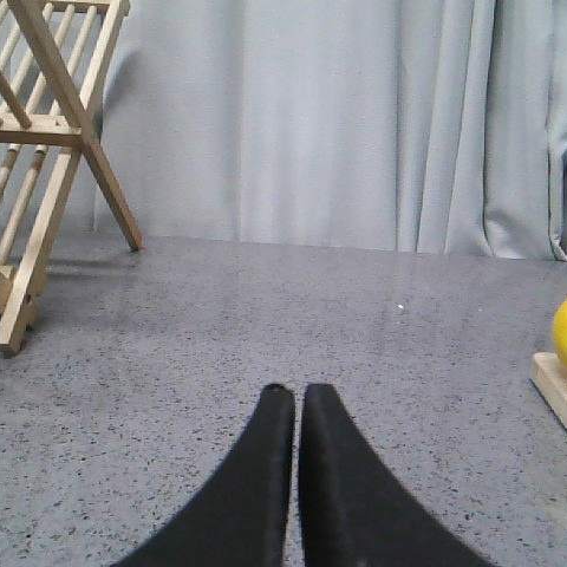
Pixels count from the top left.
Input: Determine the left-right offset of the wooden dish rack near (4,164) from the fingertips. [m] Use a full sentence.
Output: For the fingers to line up with the wooden dish rack near (4,164), the hand should shift 0.235 m left.
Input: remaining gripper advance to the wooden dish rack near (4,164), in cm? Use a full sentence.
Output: The approach depth from the fingertips to the wooden dish rack near (4,164) is about 38.1 cm.
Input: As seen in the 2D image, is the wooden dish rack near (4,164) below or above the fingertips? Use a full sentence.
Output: In the 2D image, the wooden dish rack near (4,164) is above the fingertips.
